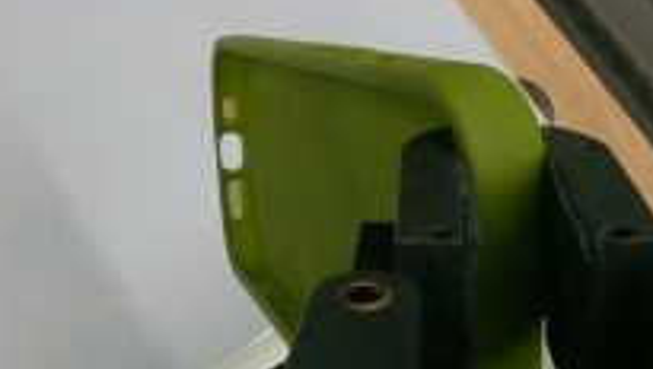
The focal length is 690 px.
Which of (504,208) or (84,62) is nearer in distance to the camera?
(504,208)

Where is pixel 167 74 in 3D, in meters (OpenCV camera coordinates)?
(-0.088, -0.062, 0.405)

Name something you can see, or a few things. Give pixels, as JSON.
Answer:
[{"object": "green phone case", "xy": [310, 157]}]

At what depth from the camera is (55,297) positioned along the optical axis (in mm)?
343

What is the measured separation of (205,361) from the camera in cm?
34.9

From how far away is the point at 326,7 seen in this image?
1.509ft

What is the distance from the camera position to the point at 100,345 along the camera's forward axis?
33.9 cm

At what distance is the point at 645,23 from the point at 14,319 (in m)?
1.575

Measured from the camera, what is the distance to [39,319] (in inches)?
13.27

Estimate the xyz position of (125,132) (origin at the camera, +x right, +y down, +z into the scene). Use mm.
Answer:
(-103, -28, 385)

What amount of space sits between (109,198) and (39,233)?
3.5 cm

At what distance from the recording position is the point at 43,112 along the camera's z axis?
377 mm

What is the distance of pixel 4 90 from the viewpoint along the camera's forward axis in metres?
0.375

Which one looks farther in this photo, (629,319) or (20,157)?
(20,157)

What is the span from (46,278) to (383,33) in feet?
0.826

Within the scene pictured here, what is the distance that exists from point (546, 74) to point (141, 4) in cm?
29.9

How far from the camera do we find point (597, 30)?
1.489m
